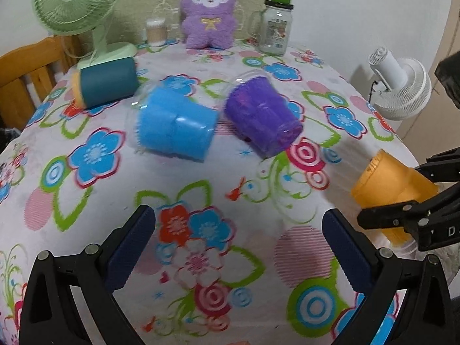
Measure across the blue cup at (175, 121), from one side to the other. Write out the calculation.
Real size ≈ 6.3 cm
Opposite edges: (164, 154), (185, 95)
Apparent size = √((185 - 164)² + (154 - 95)²) = 63 px
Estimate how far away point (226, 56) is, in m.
0.430
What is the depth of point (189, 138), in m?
0.181
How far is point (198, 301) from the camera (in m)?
0.120
